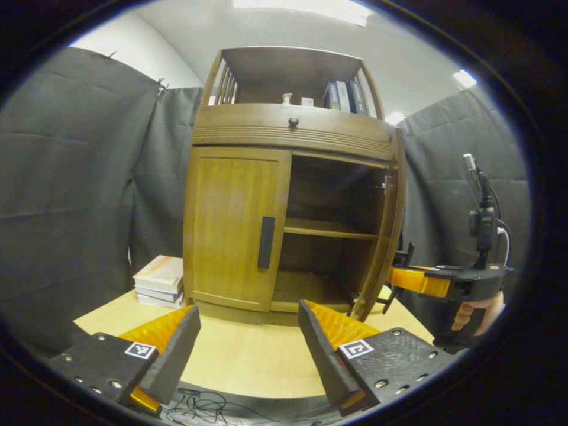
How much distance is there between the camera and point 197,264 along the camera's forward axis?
50.6 centimetres

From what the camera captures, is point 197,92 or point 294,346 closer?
point 294,346

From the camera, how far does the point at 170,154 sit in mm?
928

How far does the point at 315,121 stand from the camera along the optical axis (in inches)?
18.30

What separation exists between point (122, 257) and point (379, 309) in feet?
4.270

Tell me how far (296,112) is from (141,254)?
1.159 metres

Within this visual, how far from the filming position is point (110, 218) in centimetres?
66.0

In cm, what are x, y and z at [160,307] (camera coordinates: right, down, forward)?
(-43.4, 40.4, 50.0)

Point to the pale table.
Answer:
(248, 361)

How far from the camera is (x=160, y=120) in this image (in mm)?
889

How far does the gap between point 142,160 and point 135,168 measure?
2.85 inches

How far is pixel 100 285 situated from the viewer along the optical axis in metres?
0.557

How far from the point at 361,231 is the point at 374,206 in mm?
101

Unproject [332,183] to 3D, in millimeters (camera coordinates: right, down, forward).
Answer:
(226, -149, 837)

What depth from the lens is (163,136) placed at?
90.6 centimetres

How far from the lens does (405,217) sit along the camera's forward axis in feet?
1.879

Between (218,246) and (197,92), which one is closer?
(218,246)
